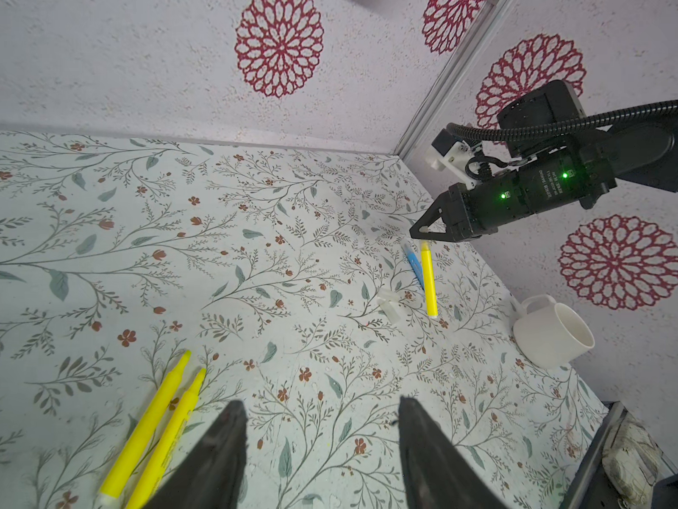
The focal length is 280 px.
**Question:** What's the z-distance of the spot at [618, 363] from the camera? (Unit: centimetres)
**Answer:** 59.0

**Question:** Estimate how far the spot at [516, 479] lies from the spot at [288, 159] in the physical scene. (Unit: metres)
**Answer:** 0.601

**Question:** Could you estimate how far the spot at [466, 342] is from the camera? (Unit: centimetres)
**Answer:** 49.5

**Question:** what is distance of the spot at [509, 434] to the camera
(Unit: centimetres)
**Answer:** 42.3

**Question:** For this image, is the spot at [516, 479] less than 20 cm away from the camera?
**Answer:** no

